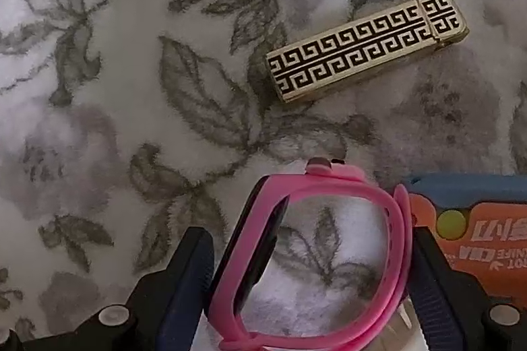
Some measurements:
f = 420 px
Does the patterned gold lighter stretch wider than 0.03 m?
no
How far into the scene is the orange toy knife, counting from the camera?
0.117 m
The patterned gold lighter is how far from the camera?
0.148 m
